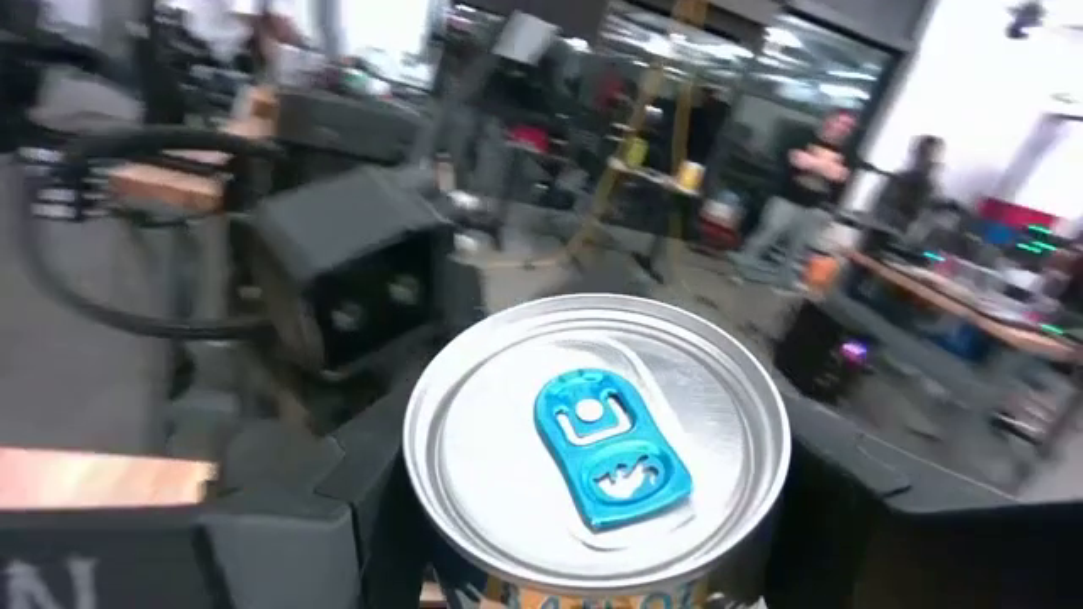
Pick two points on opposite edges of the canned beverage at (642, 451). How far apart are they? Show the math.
Physical size ≈ 5.0 cm
Opposite edges: (405, 451), (789, 451)
Size in pixels = 789 − 405 = 384 px
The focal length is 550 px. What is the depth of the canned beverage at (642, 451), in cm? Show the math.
Depth = focal length × physical size ÷ size in pixels = 550 × 5.0 ÷ 384 = 7.2 cm
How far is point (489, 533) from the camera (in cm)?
6.2
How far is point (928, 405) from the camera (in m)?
3.025
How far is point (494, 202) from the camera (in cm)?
424.1
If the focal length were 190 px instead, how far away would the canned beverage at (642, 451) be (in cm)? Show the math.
Depth = focal length × physical size ÷ size in pixels = 190 × 5.0 ÷ 384 = 2.5 cm
